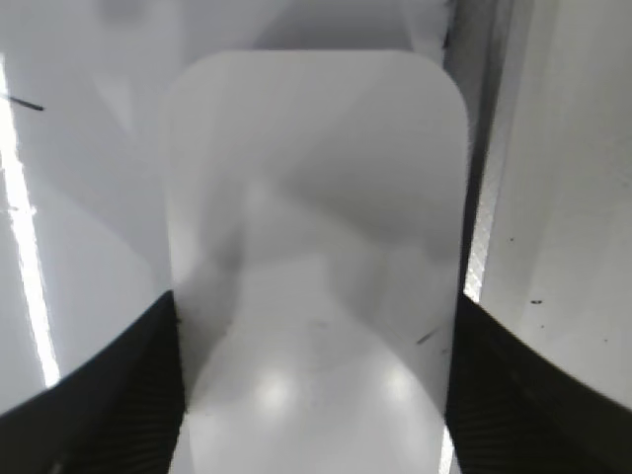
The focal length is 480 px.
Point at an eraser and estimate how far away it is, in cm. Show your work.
Pixel: (317, 197)
Opposite edges: (171, 262), (458, 262)
Apparent span = 458 - 171 = 287 px
Actual span ≈ 6.0 cm
Depth = focal length · actual span / apparent span = 480 · 6.0 / 287 = 10.0 cm
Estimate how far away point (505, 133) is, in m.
0.126
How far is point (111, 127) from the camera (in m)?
0.125
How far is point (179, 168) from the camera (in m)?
0.097
